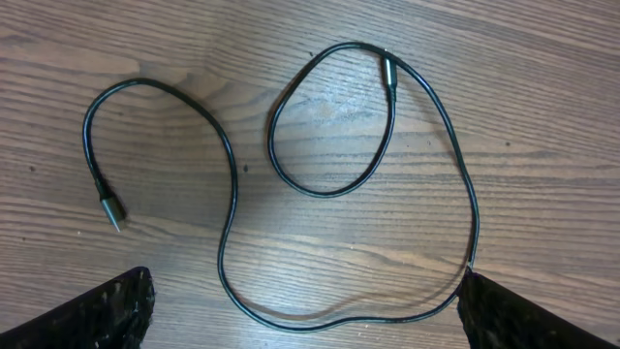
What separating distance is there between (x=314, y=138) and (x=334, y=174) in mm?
37

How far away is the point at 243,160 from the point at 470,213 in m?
0.22

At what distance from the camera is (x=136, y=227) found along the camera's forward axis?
264 mm

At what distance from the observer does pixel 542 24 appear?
0.27 m

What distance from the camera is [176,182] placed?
260 millimetres

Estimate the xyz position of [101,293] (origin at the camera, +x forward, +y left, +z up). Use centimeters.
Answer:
(7.3, 4.9, -2.8)

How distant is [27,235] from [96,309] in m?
0.26

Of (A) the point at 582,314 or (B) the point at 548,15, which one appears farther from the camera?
(A) the point at 582,314

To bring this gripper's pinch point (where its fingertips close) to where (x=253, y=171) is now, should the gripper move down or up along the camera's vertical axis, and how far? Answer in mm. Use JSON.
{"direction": "up", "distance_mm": 37}

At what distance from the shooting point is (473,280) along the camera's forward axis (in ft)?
0.29

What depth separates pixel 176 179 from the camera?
0.26 metres

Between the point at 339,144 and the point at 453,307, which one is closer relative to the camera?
the point at 339,144

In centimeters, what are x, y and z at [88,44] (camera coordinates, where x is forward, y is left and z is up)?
(23.0, 16.5, 9.7)

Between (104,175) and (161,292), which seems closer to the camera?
(104,175)

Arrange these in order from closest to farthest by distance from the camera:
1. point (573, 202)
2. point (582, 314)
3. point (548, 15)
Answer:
1. point (548, 15)
2. point (573, 202)
3. point (582, 314)

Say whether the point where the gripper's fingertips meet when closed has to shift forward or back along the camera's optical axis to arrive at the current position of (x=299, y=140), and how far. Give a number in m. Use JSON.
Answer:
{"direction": "forward", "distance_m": 0.170}

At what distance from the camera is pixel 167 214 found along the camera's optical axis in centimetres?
26.5

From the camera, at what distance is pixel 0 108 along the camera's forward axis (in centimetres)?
23.3

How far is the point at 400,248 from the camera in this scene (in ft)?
0.98

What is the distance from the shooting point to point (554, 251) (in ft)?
1.06

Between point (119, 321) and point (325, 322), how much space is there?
260mm

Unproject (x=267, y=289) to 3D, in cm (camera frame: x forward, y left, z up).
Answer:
(29.1, 4.1, -10.6)

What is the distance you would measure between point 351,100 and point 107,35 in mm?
192

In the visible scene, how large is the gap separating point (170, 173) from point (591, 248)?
423 millimetres

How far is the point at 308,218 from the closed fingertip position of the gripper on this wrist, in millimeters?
186

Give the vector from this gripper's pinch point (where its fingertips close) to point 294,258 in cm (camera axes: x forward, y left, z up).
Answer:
(19.3, 1.5, -4.2)

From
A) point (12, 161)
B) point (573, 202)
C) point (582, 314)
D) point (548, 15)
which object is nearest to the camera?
point (12, 161)
